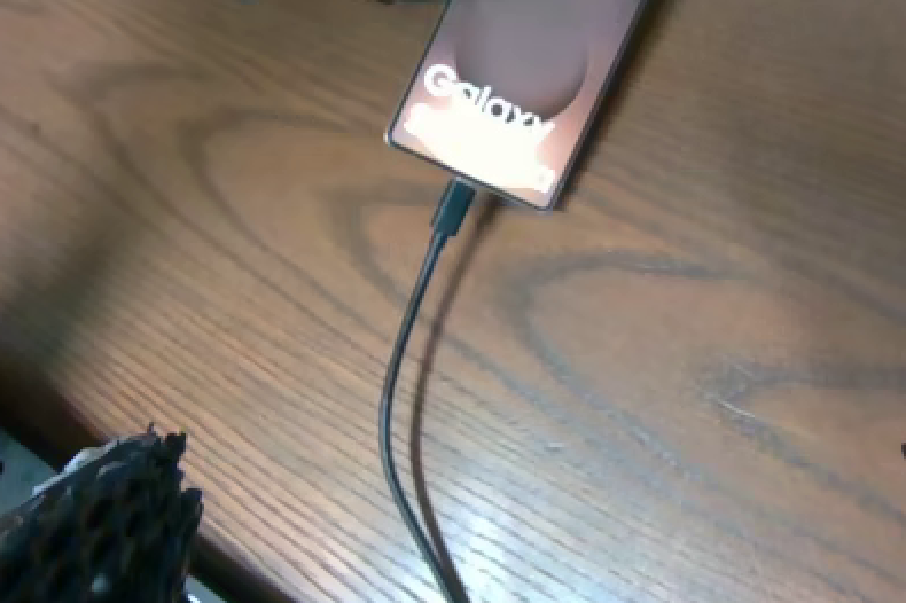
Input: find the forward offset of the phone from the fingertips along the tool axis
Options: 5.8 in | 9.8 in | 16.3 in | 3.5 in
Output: 9.8 in
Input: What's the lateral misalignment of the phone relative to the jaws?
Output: 0.2 in to the left
